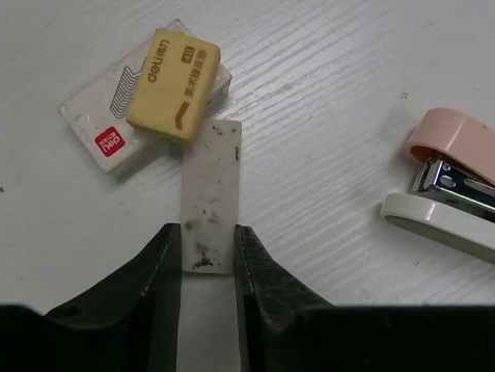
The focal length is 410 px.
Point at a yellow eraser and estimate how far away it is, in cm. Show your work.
Location: (182, 63)
Edge pixels: (158, 134), (190, 37)
Size in the image = √((190 − 158)² + (134 − 37)²) = 102 px
Physical size ≈ 3.3 cm
Depth = focal length × physical size ÷ size in the image = 410 × 3.3 ÷ 102 = 13.3 cm
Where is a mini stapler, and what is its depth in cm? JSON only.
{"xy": [482, 197], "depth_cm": 13.3}
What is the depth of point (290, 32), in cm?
15.8
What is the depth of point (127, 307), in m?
0.075
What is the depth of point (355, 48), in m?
0.158
